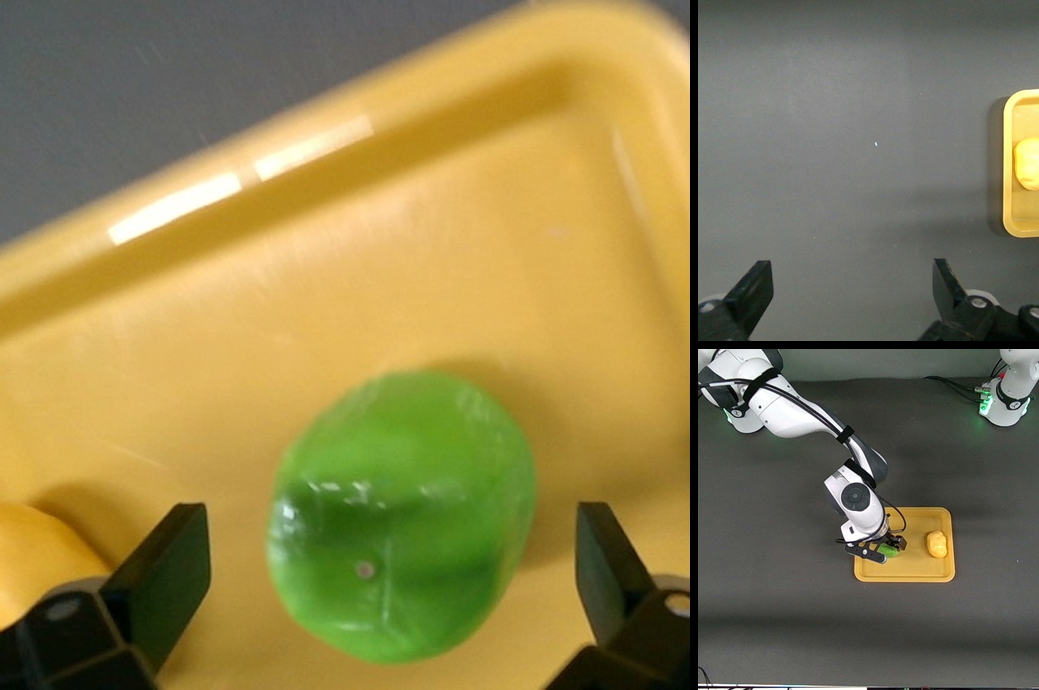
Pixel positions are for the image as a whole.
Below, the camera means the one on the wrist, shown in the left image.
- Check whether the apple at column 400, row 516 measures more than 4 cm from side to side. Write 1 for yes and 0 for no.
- 1
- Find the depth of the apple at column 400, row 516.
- 5.7 in
